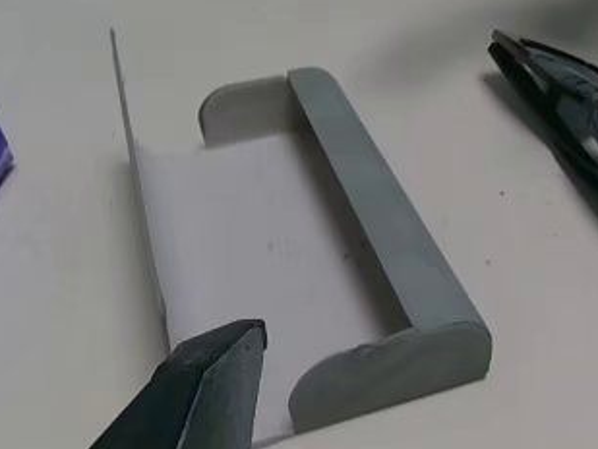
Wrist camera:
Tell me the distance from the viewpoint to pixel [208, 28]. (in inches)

Approximately 16.5 in.

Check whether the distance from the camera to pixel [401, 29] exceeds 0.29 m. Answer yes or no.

Yes.

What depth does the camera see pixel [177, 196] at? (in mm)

Approximately 297 mm.

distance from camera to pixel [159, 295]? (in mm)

Approximately 236 mm.

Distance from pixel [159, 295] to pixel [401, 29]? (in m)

Approximately 0.216 m.

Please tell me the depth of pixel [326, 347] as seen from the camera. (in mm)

Approximately 225 mm.

